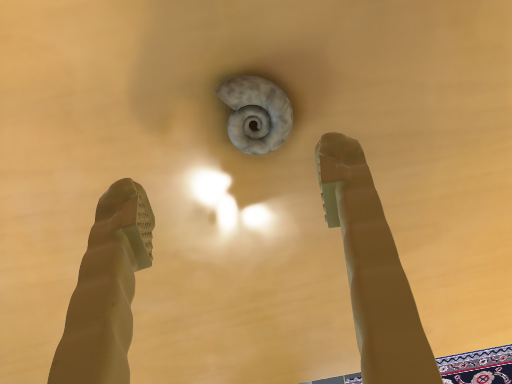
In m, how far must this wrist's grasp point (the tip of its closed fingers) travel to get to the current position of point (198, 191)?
0.066

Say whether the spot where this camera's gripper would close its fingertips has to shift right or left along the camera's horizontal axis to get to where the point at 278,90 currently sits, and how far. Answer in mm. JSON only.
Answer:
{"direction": "right", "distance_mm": 21}

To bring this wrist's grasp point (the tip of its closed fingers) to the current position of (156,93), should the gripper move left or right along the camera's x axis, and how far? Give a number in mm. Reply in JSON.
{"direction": "left", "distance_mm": 41}

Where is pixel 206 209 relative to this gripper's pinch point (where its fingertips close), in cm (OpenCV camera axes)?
(-1.9, 1.3, 6.6)

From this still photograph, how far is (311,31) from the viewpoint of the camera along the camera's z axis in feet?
0.665

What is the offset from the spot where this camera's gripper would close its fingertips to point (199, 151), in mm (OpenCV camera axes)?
(-21, -19, 52)

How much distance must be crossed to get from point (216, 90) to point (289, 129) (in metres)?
0.042

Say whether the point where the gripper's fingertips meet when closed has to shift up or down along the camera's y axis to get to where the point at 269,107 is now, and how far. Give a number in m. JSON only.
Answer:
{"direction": "up", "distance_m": 0.039}

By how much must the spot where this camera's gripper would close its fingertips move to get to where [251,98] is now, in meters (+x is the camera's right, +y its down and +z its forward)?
(0.007, -0.043, 0.029)

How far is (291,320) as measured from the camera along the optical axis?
27.7 centimetres

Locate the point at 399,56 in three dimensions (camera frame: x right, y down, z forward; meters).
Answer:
(0.073, -0.069, 0.210)

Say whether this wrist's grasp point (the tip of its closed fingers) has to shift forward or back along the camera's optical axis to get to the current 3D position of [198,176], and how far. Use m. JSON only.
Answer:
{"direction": "forward", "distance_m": 0.058}

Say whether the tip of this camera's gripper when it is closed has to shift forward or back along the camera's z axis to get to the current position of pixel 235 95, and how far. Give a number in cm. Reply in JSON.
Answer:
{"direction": "forward", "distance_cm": 2.7}

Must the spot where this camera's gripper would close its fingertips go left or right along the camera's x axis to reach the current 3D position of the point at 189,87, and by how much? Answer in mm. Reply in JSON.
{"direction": "left", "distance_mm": 24}

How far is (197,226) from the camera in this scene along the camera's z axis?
244 mm

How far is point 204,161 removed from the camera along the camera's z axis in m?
0.227

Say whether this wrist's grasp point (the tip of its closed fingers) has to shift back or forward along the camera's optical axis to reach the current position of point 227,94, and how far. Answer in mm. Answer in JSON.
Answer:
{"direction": "forward", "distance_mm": 27}

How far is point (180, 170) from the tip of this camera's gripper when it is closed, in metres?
0.065

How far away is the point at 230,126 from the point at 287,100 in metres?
0.032

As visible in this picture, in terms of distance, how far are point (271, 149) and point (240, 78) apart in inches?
1.54
